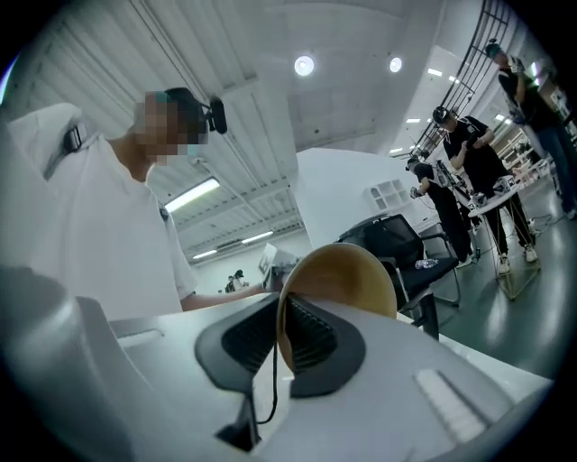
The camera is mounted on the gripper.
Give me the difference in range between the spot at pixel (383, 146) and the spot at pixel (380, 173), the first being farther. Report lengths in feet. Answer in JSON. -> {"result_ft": 11.5}
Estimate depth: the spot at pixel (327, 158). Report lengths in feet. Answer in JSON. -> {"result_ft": 10.7}
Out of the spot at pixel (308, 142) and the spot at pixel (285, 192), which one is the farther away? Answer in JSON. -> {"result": "spot at pixel (308, 142)"}
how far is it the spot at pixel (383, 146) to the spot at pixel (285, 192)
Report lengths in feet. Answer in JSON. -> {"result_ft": 25.3}
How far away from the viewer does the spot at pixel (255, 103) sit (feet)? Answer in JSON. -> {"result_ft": 4.3}
